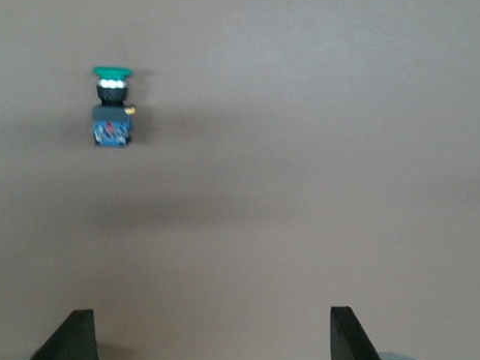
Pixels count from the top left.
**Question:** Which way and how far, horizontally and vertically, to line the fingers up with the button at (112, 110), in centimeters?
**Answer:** left by 11.4 centimeters, up by 9.0 centimeters

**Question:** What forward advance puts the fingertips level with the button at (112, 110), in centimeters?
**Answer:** approximately 25.0 centimeters

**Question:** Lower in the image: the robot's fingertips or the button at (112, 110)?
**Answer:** the robot's fingertips

